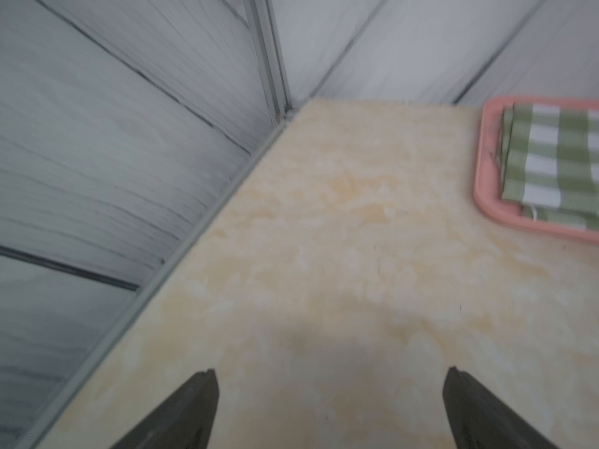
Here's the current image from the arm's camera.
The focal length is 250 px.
Can you tell if the salmon-pink tray @ <482, 175> is closer to the camera than the spot at pixel <83, 400>?
No
Can you estimate how far the salmon-pink tray @ <482, 175> is from the green-and-white checked cloth @ <585, 163> in millimetres?
87 mm
Which is the closer of the two, the green-and-white checked cloth @ <585, 163> or the spot at pixel <461, 421>?
The spot at pixel <461, 421>
